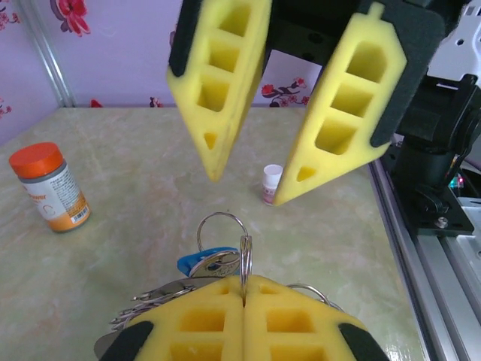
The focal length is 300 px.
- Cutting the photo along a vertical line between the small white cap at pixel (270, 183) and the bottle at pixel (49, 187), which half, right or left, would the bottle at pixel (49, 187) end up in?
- left
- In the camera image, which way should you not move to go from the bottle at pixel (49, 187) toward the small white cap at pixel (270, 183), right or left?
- left
